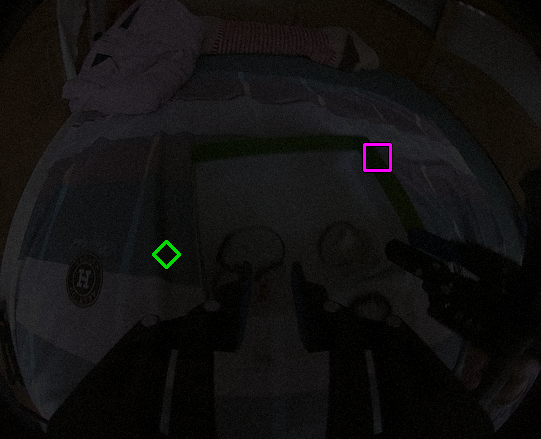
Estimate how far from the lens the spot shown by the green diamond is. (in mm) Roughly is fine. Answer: Roughly 232 mm.
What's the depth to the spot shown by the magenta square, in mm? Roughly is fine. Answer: Roughly 290 mm.
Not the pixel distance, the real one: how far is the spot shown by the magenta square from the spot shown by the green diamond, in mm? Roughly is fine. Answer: Roughly 336 mm.
